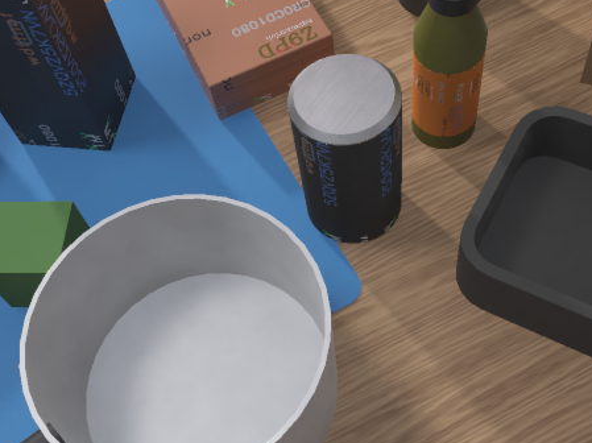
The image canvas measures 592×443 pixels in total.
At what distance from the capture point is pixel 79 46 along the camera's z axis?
55.7 cm

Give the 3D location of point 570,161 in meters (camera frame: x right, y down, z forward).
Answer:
(0.190, -0.041, 0.567)

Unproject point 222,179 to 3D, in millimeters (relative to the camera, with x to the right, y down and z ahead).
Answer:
(-54, -30, 597)

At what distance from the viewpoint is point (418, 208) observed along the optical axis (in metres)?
0.567

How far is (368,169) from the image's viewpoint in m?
0.480

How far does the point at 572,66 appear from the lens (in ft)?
2.017

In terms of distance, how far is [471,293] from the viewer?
0.515 meters

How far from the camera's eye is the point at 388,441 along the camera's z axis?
486 mm

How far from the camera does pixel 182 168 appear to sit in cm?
60.6

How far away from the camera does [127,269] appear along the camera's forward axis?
51.7cm

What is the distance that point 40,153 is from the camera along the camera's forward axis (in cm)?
62.8
